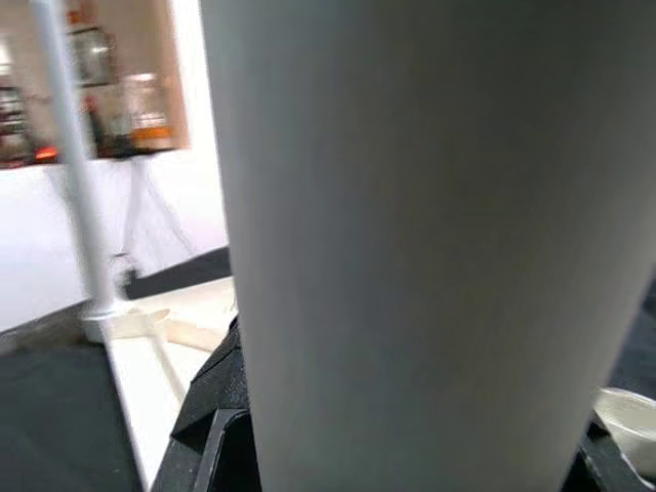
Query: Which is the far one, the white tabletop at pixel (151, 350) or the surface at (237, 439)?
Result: The white tabletop at pixel (151, 350).
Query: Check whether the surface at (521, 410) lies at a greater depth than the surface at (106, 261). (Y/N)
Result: N.
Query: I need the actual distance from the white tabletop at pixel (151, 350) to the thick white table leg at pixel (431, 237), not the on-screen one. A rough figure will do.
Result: About 19 inches.
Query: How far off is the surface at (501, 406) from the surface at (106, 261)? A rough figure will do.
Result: About 22 inches.
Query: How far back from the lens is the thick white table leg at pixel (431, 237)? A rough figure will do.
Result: About 2 inches.
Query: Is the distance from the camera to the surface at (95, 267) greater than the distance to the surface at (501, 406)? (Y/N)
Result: Y.
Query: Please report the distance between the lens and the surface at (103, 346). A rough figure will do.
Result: About 21 inches.
